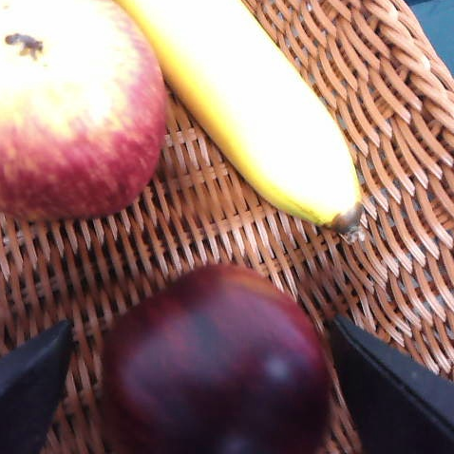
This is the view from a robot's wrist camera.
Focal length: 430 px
1. Which direction, right or left, should a viewer glance to move from the banana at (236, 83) over to the red-and-yellow apple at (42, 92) in this picture?
left
2. After rotating this photo by 180 degrees, is the red-and-yellow apple to the right or left of the banana?
right
